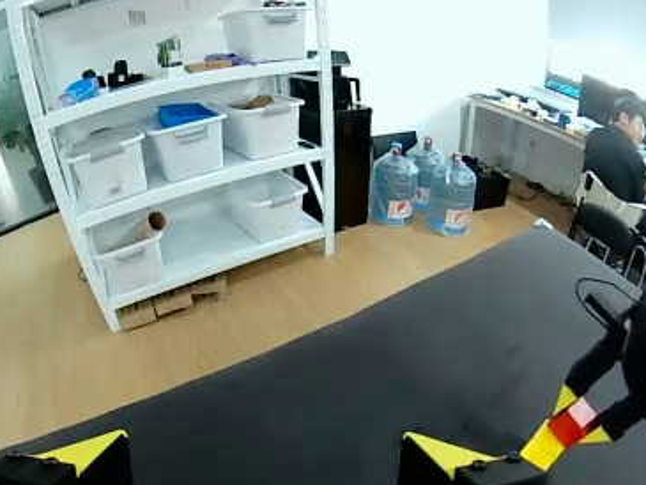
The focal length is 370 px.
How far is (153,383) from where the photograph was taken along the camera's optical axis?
116.4cm

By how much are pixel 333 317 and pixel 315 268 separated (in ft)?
1.124

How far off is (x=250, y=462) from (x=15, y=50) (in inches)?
50.40

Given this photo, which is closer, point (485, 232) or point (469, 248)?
point (469, 248)

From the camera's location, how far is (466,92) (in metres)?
2.422

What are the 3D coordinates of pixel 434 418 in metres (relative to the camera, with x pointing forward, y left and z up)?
(0.365, -0.129, -0.186)

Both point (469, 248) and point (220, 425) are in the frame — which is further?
point (469, 248)

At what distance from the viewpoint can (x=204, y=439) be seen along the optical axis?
331 mm

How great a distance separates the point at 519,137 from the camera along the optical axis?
8.508ft

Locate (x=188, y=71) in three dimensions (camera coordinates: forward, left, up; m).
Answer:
(1.231, 0.469, 0.659)

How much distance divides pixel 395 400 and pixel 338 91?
1.684m

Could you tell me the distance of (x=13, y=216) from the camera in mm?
2133

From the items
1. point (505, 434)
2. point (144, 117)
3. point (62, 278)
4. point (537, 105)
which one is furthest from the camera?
point (537, 105)

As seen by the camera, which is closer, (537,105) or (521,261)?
(521,261)

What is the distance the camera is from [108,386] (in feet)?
3.681

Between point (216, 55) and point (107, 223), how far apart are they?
832mm

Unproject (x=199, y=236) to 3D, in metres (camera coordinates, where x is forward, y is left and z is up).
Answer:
(1.708, 0.585, 0.038)

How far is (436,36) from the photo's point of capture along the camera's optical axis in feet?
6.897

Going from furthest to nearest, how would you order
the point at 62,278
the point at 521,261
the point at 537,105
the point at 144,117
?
the point at 537,105 → the point at 62,278 → the point at 144,117 → the point at 521,261

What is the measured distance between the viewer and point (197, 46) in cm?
148.9

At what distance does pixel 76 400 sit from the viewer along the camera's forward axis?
1.049 m

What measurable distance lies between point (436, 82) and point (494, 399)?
2342mm

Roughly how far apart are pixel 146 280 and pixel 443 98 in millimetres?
2171
